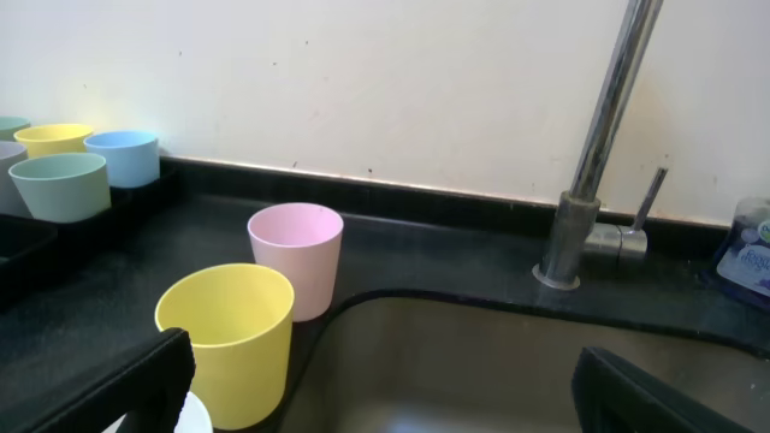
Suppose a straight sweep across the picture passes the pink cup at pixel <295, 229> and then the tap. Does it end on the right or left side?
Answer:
Right
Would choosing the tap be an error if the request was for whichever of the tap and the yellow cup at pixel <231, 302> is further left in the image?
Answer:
Yes
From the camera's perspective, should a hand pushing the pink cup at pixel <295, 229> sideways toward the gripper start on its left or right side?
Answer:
Left
